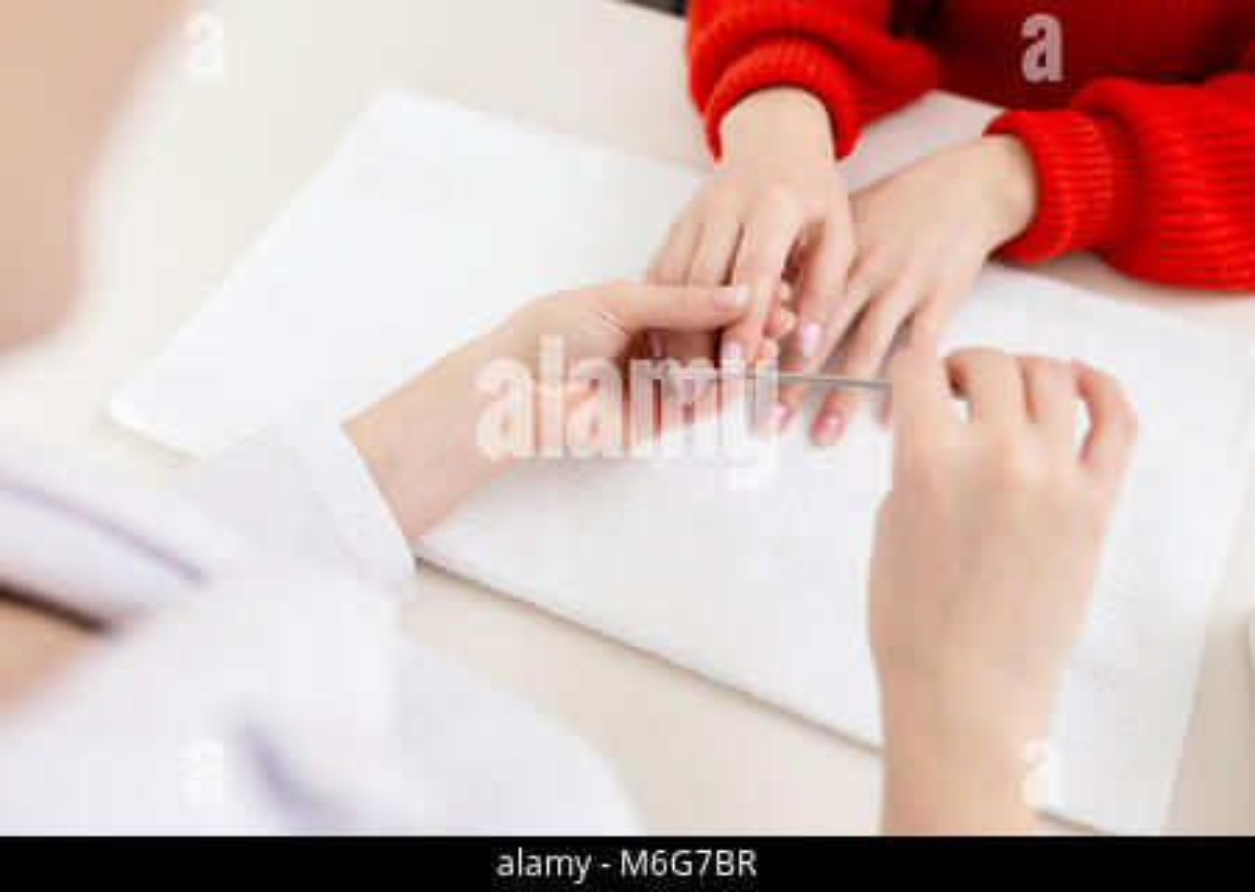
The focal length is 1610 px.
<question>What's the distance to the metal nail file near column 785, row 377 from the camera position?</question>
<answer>62.6 centimeters</answer>
